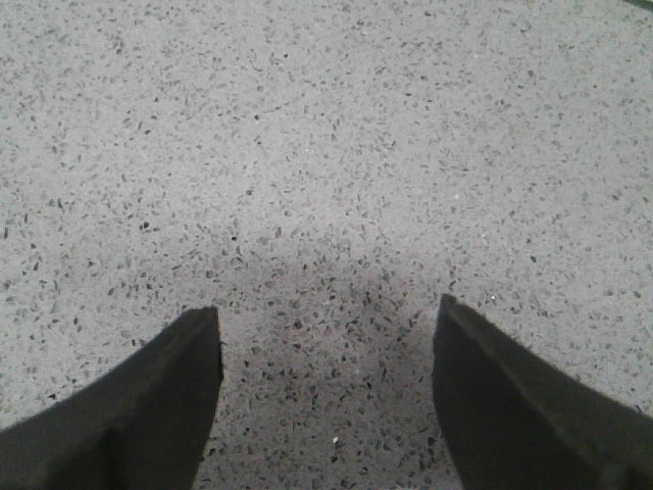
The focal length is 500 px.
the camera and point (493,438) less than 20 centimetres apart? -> yes
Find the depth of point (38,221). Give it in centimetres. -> 18.4 centimetres
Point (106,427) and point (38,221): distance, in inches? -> 5.6 inches
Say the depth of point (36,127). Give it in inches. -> 7.7 inches
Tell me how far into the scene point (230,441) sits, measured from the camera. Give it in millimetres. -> 165 millimetres
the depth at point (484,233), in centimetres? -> 19.6 centimetres
